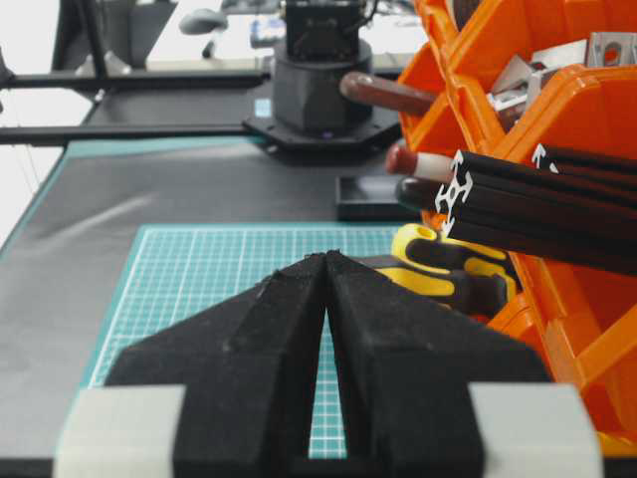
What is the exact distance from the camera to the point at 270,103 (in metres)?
0.78

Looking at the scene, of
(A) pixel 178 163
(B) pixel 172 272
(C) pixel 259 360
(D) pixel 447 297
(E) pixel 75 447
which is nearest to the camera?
(E) pixel 75 447

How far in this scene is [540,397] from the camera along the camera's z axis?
7.1 centimetres

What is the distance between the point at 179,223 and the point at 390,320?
0.55 meters

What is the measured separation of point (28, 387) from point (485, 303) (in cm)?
34.5

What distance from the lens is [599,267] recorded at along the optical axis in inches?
7.52

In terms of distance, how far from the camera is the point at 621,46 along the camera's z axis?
0.26m

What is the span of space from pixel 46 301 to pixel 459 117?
397 mm

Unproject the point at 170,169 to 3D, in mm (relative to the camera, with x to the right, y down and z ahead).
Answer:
(-156, -86, 702)

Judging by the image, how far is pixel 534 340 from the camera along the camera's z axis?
0.878 ft

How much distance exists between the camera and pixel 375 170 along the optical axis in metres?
0.69

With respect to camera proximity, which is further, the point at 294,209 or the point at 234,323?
the point at 294,209

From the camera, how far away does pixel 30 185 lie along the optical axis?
68.1 cm

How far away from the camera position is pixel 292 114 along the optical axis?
2.365 feet

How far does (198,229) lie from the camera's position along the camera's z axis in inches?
24.39

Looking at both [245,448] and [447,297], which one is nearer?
[245,448]

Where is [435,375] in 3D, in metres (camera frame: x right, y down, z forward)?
(0.014, 0.015, 0.076)

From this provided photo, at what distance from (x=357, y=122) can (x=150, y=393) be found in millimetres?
687

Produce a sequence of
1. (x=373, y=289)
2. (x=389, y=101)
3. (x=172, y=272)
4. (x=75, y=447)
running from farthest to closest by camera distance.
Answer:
(x=172, y=272) → (x=389, y=101) → (x=373, y=289) → (x=75, y=447)

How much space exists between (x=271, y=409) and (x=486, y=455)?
2.3 centimetres

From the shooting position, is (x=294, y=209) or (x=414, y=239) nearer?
(x=414, y=239)

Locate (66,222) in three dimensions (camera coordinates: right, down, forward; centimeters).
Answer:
(-24.2, -2.5, 63.1)

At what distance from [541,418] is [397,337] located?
0.082 ft
